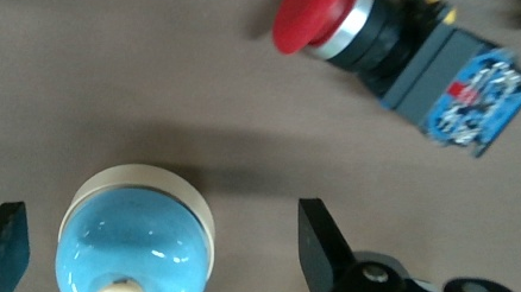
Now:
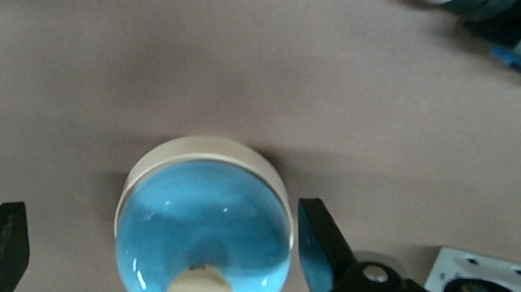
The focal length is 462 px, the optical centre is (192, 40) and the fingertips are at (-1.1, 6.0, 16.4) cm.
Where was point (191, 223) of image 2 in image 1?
[120, 243]
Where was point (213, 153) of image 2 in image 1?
[145, 181]
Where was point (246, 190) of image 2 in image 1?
[170, 215]
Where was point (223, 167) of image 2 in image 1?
[151, 194]
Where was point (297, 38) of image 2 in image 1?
[221, 76]
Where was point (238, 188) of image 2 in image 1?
[163, 213]
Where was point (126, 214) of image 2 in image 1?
[67, 230]
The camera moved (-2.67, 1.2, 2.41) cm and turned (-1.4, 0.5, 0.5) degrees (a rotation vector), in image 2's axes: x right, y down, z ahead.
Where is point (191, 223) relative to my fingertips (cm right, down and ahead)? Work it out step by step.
Match in image 1: (120, 243)
Lens distortion: small
Without the rotation = (120, 243) rotated by (1.4, -0.5, -0.5) degrees = (118, 231)
Shift in x = 118 − 191 = -73 px
Pixels from centre = 118 − 192 = -74 px
Depth = (focal length × move right − pixels from centre × move ahead) / shift = (462 × (-2.67) − (-74) × 2.41) / (-73) = (-1233.54 − (-178.34)) / (-73) = -1055.2 / (-73) = 14.5 cm
Right of the camera = (x − centre x) × depth / focal length = (191 − 192) × 14.5 / 462 = 0.0 cm
Down from the camera = (y − centre y) × depth / focal length = (223 − 40) × 14.5 / 462 = 5.7 cm
Offset = (right, down, depth) − fingertips = (0.0, 5.7, 14.5) − (-1.1, 6.0, 16.4) = (1.1, -0.3, -1.9) cm
Between the fingers? yes
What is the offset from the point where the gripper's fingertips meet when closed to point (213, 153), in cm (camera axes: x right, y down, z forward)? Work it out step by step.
Match in image 1: (145, 181)
Lens distortion: small
Without the rotation = (145, 181) rotated by (1.4, -0.5, -0.5) degrees = (142, 169)
Shift in x = 142 − 213 = -71 px
Pixels from centre = 142 − 192 = -50 px
Depth = (focal length × move right − pixels from centre × move ahead) / shift = (462 × (-2.67) − (-50) × 2.41) / (-71) = (-1233.54 − (-120.5)) / (-71) = -1113.04 / (-71) = 15.7 cm
Right of the camera = (x − centre x) × depth / focal length = (213 − 192) × 15.7 / 462 = 0.7 cm
Down from the camera = (y − centre y) × depth / focal length = (153 − 40) × 15.7 / 462 = 3.8 cm
Offset = (right, down, depth) − fingertips = (0.7, 3.8, 15.7) − (-1.1, 6.0, 16.4) = (1.8, -2.2, -0.7) cm
Between the fingers? no
